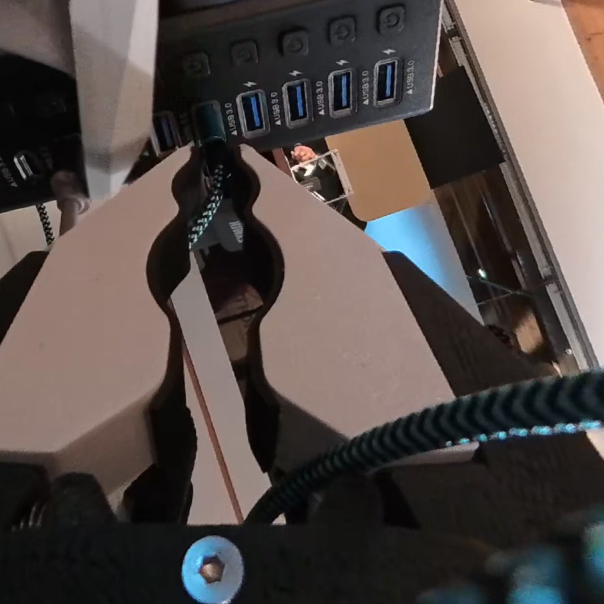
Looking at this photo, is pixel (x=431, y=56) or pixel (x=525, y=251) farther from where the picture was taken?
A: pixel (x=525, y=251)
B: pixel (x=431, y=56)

A: pixel (x=525, y=251)

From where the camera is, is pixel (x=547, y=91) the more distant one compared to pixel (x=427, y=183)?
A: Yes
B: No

A: Yes

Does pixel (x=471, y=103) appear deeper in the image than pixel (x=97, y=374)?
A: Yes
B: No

A: Yes

